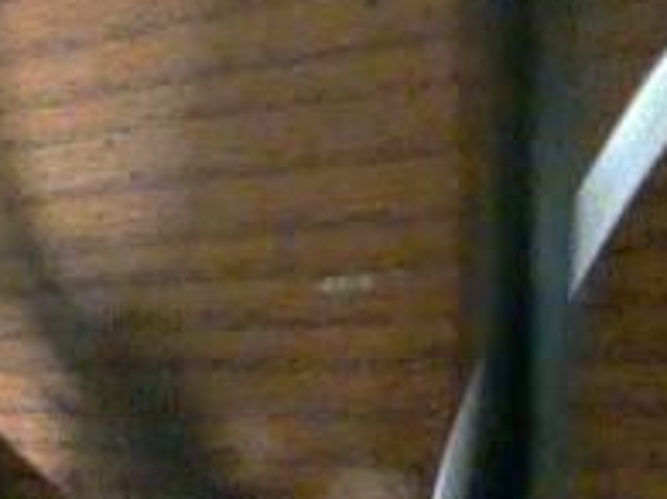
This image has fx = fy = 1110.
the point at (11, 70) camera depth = 8.7 cm
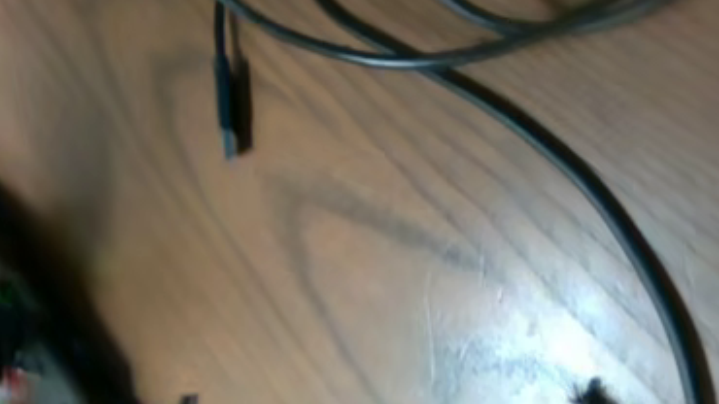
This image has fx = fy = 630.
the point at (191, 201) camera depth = 31.3 cm
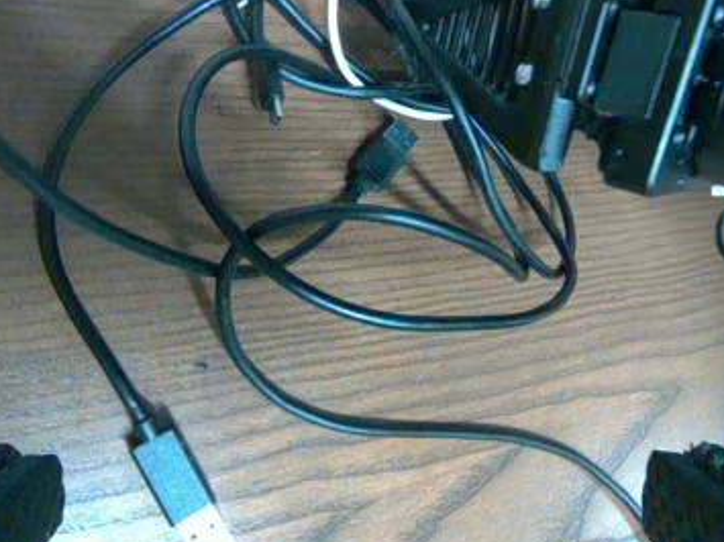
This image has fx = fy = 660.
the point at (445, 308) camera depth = 27.0 cm
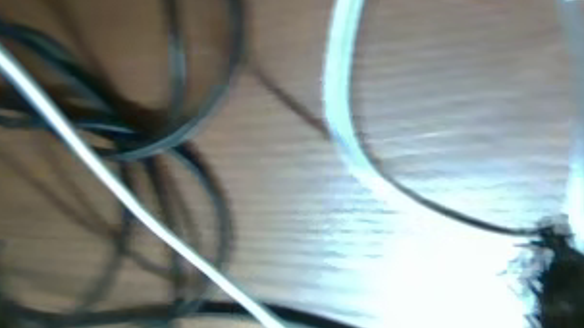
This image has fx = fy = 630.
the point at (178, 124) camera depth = 23.8 cm
